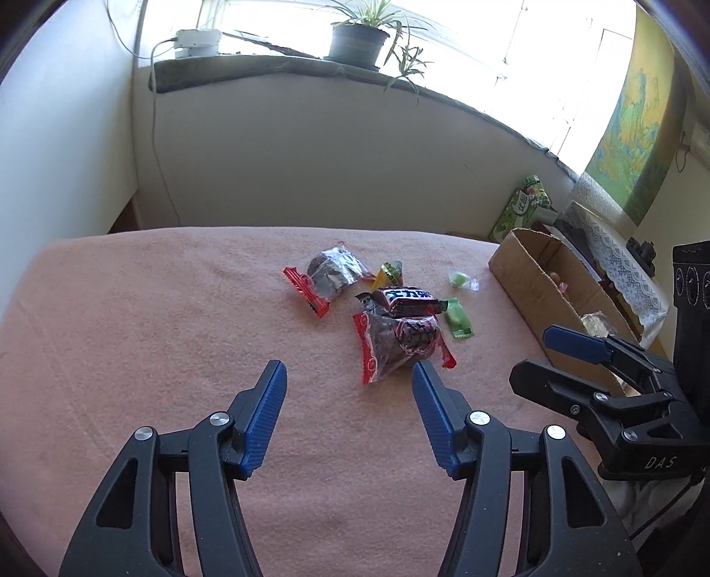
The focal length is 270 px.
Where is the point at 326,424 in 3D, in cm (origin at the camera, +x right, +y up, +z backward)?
(-1.5, -8.3, -16.1)

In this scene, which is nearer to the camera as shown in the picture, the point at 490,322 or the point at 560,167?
the point at 490,322

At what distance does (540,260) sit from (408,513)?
406mm

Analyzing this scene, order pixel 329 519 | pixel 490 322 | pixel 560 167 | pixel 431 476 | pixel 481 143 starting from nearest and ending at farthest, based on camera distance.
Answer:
pixel 329 519
pixel 431 476
pixel 490 322
pixel 481 143
pixel 560 167

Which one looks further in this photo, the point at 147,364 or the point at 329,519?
the point at 147,364

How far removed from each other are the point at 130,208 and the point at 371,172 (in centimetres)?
65.9

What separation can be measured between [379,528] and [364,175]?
715 millimetres

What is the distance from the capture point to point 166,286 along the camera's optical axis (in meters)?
0.197

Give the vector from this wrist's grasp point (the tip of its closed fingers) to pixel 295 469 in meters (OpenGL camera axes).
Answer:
(-0.032, -0.068, -0.005)

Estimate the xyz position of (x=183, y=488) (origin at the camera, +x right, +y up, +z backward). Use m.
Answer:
(-0.096, -0.111, -0.105)

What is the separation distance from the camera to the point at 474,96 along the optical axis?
1.180 m

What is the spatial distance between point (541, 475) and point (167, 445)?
0.369 feet

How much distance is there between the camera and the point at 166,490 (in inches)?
1.97

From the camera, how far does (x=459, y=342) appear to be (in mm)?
234

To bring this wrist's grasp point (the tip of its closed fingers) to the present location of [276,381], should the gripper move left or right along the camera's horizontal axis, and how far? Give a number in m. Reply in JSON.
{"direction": "left", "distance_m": 0.029}

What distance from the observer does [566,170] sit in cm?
76.9

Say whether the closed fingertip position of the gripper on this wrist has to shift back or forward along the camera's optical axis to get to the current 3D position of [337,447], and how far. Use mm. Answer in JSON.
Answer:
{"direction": "forward", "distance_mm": 21}

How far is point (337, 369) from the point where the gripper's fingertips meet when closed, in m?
0.063

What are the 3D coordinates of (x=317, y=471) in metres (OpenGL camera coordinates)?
(-0.019, -0.105, -0.138)

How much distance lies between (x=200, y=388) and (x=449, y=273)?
0.269m

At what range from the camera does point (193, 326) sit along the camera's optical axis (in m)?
0.181

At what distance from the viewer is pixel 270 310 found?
0.688 feet

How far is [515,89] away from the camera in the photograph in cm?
113.3

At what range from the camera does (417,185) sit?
73.5 cm

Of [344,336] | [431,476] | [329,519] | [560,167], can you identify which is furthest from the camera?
[560,167]

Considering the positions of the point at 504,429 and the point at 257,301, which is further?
the point at 257,301

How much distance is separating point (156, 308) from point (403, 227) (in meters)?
0.772
